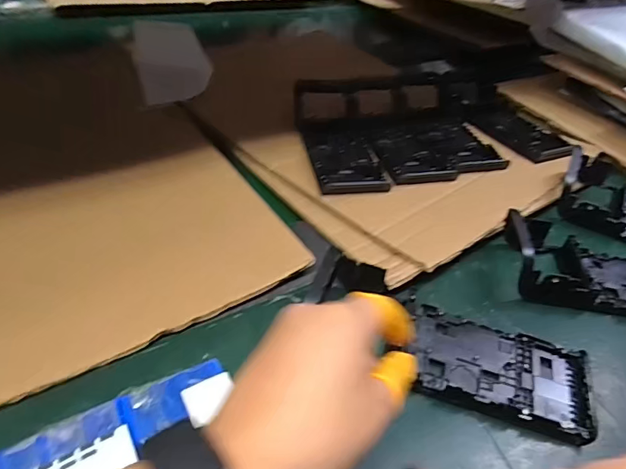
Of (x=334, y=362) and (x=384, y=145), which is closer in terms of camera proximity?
(x=334, y=362)

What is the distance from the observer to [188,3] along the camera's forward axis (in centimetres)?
104.0

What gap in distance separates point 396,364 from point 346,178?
290 mm

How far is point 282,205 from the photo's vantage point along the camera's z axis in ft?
1.552

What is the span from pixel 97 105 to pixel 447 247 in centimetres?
64.6

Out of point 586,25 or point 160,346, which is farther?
point 586,25

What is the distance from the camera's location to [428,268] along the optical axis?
1.256ft

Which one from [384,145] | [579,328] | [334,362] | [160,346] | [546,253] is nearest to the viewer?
[334,362]

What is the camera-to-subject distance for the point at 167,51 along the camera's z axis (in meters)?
0.635

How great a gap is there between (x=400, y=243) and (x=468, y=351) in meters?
0.114

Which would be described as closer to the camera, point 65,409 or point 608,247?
point 65,409

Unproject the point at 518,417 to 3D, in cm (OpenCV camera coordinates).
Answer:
(14.2, 12.6, 30.1)

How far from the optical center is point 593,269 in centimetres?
42.1

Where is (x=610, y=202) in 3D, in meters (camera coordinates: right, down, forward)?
(0.354, -0.039, 0.513)

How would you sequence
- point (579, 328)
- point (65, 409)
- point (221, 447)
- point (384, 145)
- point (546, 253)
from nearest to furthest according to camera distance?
point (221, 447), point (65, 409), point (579, 328), point (546, 253), point (384, 145)

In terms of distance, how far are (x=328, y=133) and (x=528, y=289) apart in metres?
0.308

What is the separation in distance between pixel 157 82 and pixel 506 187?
18.20 inches

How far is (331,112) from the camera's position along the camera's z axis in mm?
602

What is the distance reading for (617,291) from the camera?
403 mm

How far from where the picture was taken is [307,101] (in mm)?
596

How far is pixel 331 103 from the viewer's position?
609 mm

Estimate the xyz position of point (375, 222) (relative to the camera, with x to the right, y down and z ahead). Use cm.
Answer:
(6.2, -1.1, 43.8)

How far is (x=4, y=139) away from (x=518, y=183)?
0.661 metres
